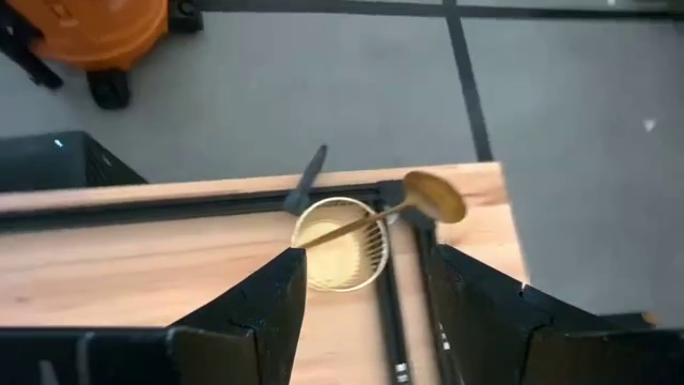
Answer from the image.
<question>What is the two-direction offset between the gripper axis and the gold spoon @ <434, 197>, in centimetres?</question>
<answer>It's 5.6 centimetres right and 3.2 centimetres down.</answer>
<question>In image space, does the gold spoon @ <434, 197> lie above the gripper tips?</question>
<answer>Yes.</answer>
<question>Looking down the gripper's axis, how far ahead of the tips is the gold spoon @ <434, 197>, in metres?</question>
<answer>0.134 metres or so.</answer>
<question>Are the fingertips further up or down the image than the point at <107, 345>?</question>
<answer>The fingertips are further up in the image.</answer>
